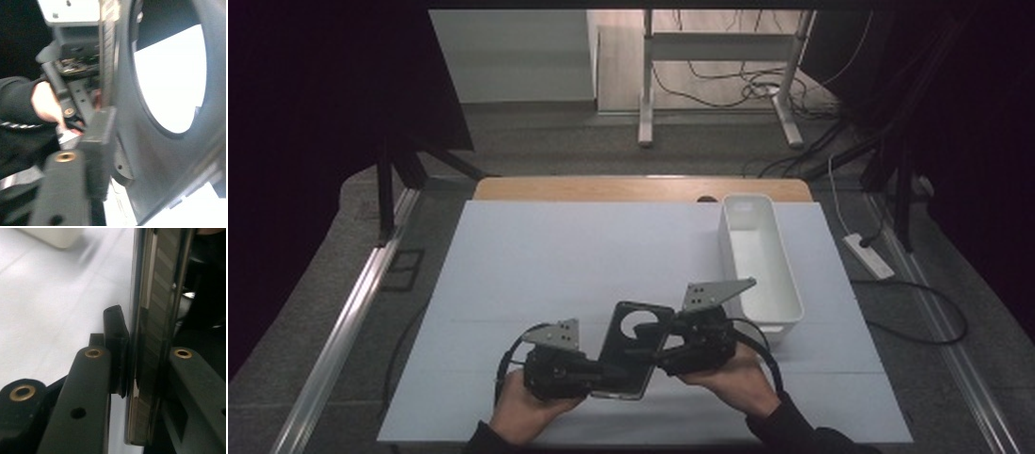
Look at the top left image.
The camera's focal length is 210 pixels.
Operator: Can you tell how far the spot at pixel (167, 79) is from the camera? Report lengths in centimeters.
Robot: 36.6 cm.
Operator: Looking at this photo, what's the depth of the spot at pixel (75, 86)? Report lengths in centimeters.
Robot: 17.0 cm.
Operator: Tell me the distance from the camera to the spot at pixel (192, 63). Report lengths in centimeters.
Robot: 36.6 cm.
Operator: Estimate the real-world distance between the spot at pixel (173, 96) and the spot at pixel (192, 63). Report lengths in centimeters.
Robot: 8.9 cm.
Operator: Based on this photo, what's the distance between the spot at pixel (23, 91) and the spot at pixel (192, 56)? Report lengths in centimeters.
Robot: 30.2 cm.
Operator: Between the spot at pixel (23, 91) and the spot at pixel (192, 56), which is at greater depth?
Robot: The spot at pixel (192, 56).
